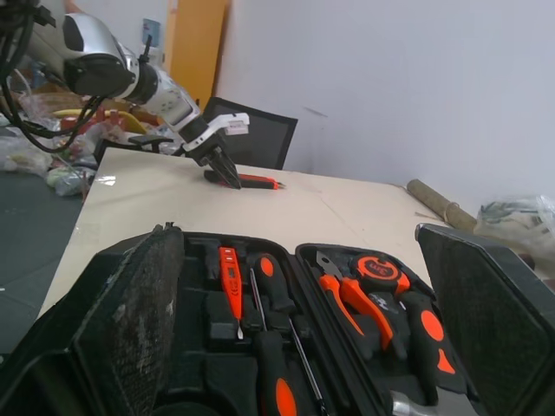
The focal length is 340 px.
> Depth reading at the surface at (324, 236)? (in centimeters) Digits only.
51.2
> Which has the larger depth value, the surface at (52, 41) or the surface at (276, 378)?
surface at (52, 41)
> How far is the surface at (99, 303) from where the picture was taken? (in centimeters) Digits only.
5.7
